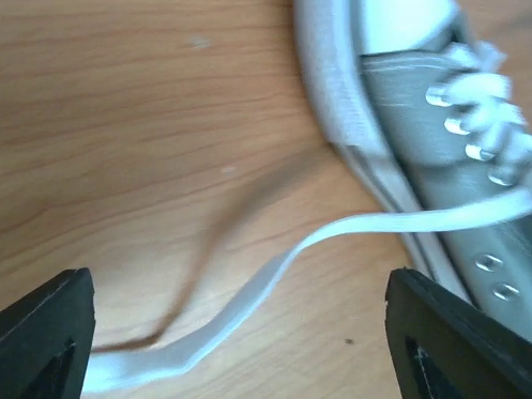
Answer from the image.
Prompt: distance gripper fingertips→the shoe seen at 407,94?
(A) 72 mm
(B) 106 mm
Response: (B) 106 mm

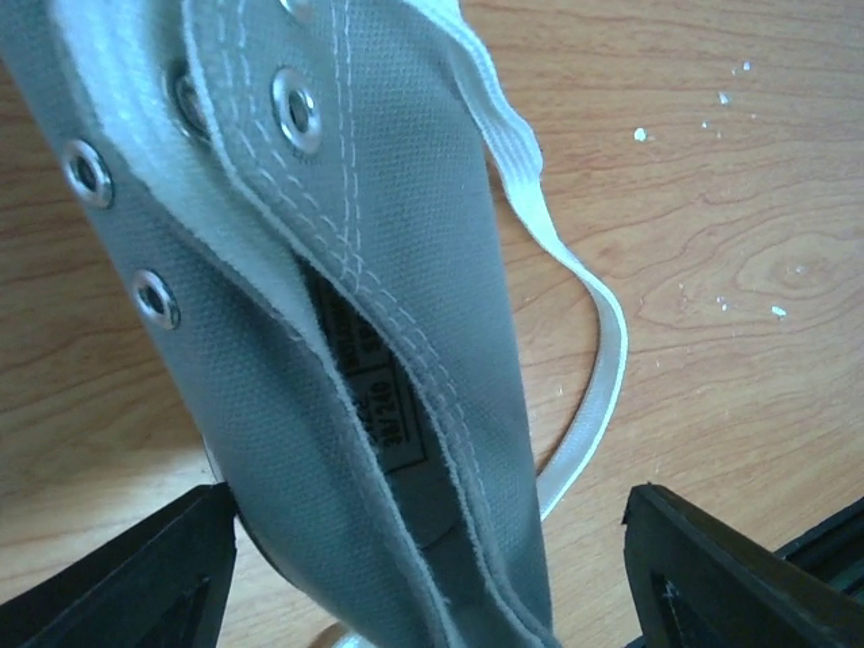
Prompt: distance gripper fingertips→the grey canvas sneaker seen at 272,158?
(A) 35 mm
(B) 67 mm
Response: (B) 67 mm

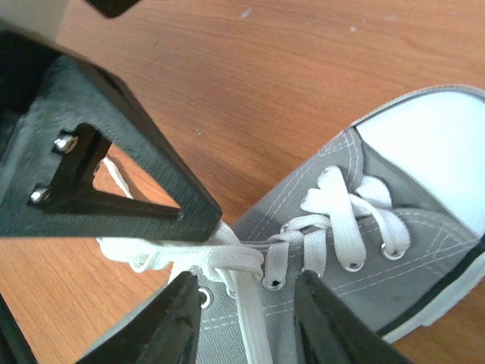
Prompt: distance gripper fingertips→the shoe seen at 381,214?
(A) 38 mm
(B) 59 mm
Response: (B) 59 mm

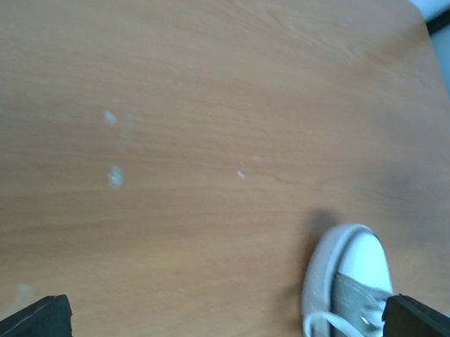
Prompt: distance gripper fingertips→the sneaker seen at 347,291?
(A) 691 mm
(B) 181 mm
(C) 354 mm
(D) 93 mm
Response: (B) 181 mm

